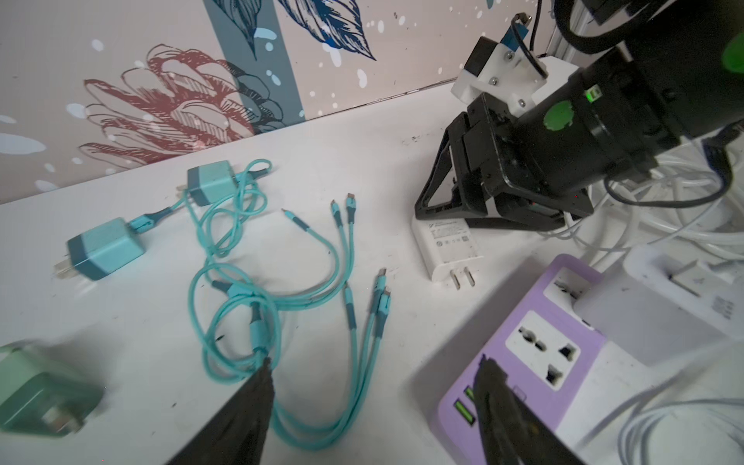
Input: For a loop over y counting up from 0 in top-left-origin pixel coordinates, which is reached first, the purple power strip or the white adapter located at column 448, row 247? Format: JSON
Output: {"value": "the white adapter"}
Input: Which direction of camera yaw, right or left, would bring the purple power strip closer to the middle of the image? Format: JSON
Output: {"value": "right"}
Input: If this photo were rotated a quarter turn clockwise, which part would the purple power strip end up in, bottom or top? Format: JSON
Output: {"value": "bottom"}
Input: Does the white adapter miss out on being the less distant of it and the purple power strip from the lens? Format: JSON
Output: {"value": "yes"}
